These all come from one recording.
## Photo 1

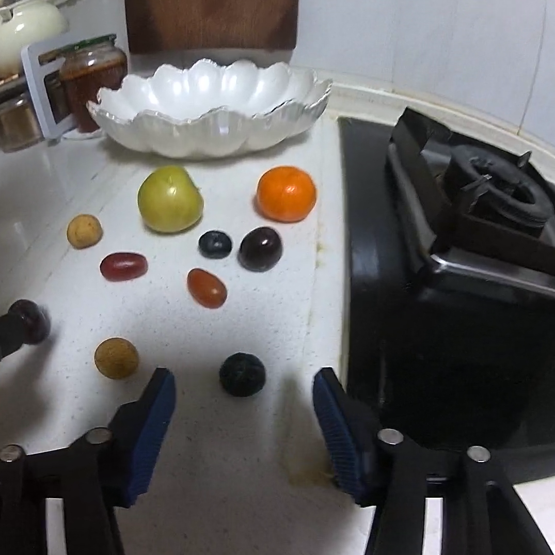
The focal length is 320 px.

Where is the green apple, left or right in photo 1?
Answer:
left
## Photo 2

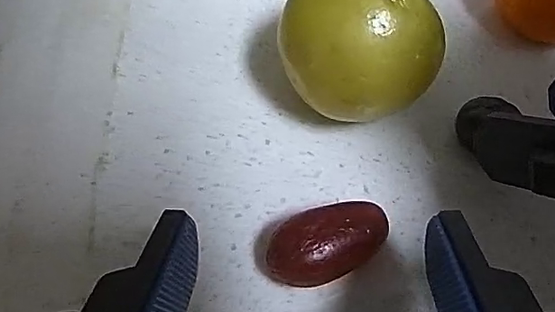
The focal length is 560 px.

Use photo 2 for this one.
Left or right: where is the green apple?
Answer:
right
